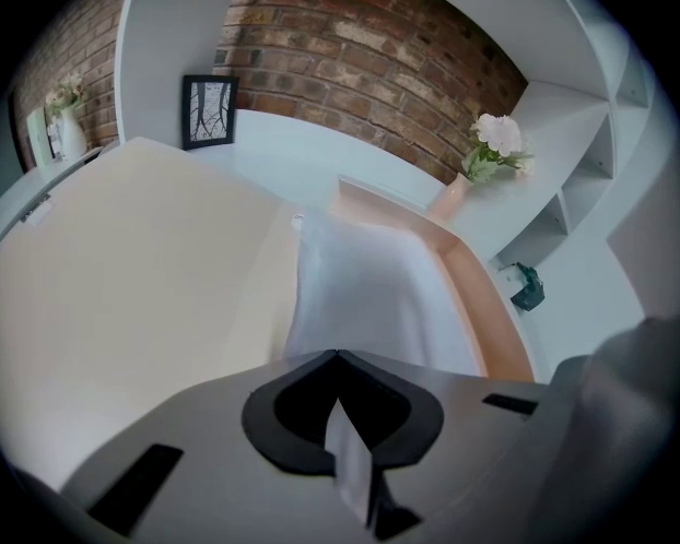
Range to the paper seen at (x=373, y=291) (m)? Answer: 0.152
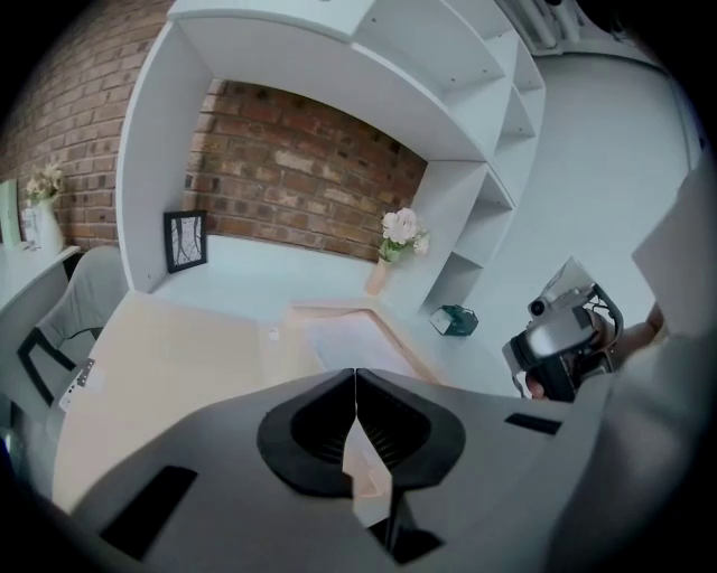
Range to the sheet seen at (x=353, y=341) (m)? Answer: 0.348
